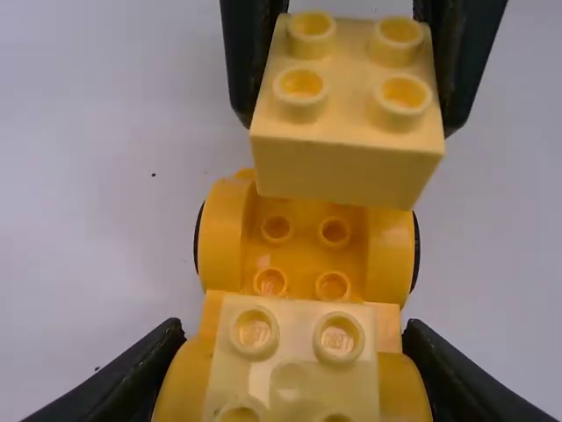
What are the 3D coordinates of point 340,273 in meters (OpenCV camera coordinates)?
(0.013, 0.015, 0.087)

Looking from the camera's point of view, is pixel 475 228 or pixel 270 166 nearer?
pixel 270 166

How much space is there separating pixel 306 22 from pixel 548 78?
15.2 centimetres

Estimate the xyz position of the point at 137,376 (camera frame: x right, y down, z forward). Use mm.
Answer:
(-28, 30, 63)

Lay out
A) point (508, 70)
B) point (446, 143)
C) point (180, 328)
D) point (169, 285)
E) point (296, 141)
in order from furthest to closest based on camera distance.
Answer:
1. point (508, 70)
2. point (446, 143)
3. point (169, 285)
4. point (180, 328)
5. point (296, 141)

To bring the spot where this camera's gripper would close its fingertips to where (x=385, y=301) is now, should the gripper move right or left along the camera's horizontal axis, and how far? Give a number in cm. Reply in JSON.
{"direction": "right", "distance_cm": 2.4}

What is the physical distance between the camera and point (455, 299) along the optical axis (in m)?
0.109

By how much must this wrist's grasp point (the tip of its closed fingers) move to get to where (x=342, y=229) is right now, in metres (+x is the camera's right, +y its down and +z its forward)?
(0.015, -0.030, 0.000)

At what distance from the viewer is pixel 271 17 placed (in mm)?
67

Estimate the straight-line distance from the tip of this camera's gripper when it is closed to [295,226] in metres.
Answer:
0.031

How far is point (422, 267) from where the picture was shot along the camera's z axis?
4.50 inches

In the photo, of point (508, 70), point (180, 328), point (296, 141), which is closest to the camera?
point (296, 141)

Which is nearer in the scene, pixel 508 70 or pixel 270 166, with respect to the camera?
pixel 270 166

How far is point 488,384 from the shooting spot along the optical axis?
0.061m

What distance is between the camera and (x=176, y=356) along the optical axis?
7.0cm

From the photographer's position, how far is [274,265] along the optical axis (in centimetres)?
9.2

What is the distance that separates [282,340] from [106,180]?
4.20 inches

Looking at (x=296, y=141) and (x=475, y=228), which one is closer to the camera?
(x=296, y=141)

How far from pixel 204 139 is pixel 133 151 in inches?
1.17

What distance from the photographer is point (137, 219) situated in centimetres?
12.7

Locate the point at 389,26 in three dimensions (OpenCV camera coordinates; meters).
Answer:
(0.019, -0.035, 0.064)

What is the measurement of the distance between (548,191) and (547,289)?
1.59 inches

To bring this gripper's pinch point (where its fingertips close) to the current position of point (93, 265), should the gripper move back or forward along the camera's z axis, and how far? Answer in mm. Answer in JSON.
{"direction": "forward", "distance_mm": 24}

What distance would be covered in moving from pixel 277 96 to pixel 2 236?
128 mm

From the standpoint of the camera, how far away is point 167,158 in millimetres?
141

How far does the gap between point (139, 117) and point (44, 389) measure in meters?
0.109

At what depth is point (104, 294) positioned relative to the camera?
11.3 centimetres
